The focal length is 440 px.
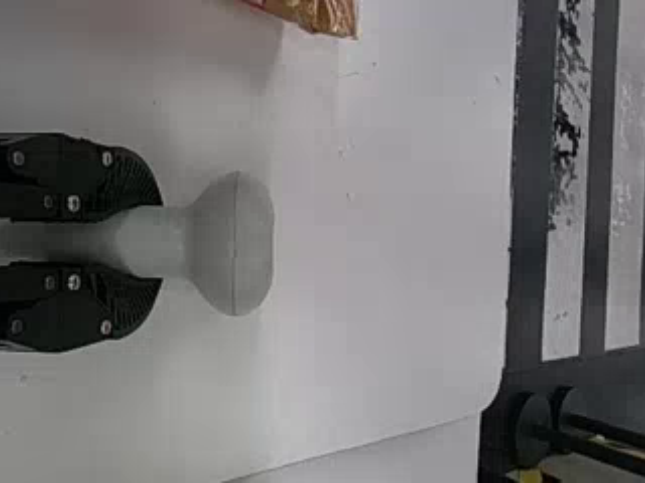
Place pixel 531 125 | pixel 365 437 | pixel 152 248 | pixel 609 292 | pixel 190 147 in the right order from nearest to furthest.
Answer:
pixel 152 248 < pixel 190 147 < pixel 365 437 < pixel 531 125 < pixel 609 292

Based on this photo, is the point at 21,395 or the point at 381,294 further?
the point at 381,294

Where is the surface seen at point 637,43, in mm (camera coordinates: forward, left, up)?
(2833, -1969, 1244)

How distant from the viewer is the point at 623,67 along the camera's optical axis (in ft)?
8.841

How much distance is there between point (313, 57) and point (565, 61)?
2.396 m

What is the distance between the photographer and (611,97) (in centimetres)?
259.7

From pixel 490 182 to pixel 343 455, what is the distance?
28.0 centimetres

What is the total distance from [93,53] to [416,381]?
1.066ft

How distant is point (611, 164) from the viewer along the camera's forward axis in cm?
259.4

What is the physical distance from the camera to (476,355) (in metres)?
0.422

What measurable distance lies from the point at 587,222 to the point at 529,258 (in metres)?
0.653

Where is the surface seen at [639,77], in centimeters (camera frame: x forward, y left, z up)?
(287.4, -201.0, 104.4)

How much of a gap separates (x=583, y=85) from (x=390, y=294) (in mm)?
2547

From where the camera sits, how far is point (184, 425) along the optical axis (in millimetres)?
243

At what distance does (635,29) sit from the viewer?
2.813m

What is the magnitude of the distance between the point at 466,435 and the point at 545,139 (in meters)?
1.994

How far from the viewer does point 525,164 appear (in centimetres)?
198.4

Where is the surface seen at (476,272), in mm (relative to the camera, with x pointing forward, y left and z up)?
(416, -143, -29)

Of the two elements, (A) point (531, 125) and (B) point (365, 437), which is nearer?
(B) point (365, 437)

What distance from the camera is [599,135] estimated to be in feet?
8.186

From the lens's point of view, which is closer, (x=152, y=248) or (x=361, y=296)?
(x=152, y=248)

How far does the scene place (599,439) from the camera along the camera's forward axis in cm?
239.0

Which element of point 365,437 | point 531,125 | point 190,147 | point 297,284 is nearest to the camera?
point 190,147
